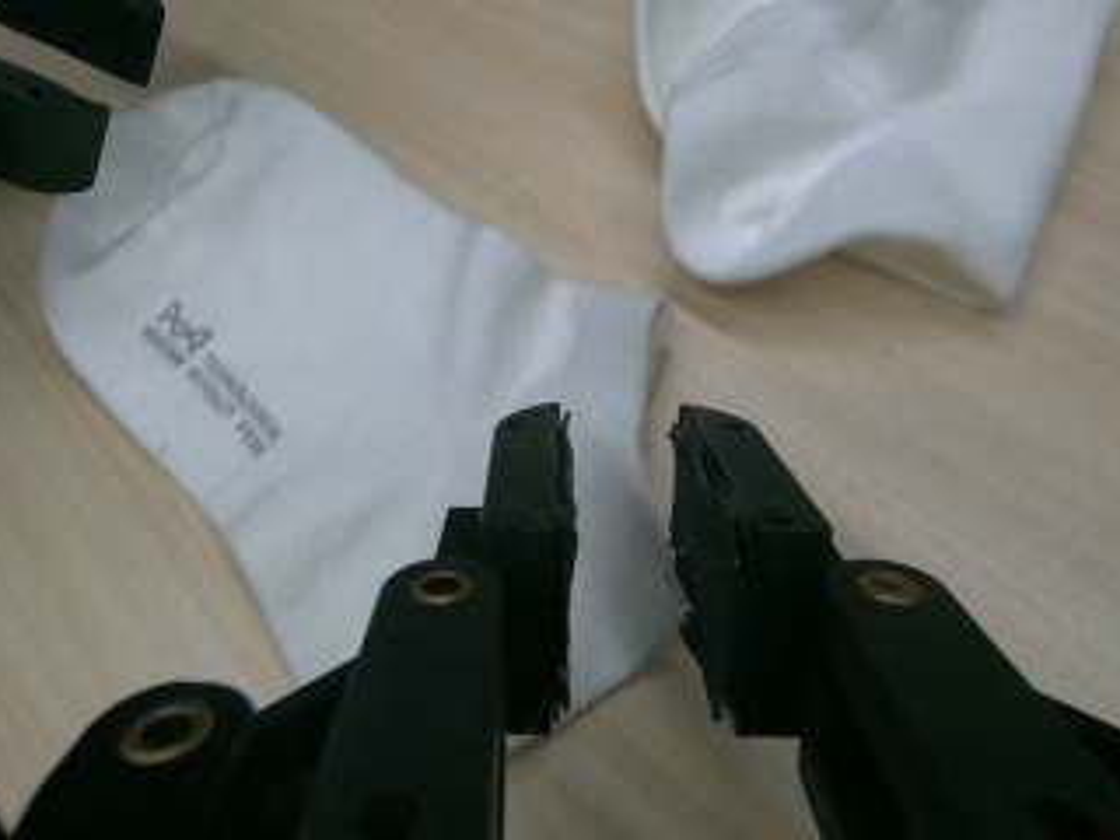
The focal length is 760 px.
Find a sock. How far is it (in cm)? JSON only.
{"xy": [866, 120], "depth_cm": 15.9}
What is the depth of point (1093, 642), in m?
0.115
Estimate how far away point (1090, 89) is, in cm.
15.8
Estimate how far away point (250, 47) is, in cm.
21.3
